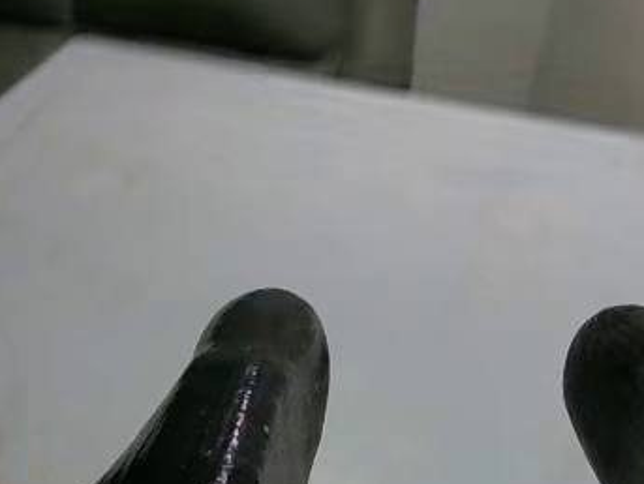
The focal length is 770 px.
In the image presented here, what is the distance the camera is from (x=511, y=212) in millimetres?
566

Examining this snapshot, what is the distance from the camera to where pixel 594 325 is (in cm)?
9.5

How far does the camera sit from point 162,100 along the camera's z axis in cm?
81.5

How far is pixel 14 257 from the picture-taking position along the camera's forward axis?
1.246ft

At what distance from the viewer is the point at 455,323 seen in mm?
385

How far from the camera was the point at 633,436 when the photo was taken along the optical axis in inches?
3.20

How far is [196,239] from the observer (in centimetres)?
43.1

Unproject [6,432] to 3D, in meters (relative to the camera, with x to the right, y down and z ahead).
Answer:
(-0.105, 0.064, 0.263)

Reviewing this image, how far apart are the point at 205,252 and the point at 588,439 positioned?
0.337 metres

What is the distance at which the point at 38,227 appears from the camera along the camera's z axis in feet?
1.361

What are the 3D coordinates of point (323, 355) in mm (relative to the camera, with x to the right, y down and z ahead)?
(0, 15, 98)

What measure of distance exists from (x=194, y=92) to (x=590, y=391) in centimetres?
81.1

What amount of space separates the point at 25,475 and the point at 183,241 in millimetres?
196

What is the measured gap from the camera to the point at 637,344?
0.276ft

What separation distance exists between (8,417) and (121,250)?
14.6cm

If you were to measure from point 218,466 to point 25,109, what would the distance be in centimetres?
60.4

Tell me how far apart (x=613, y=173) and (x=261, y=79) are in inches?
15.97

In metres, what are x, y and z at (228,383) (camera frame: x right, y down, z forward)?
(-0.009, 0.014, 0.073)
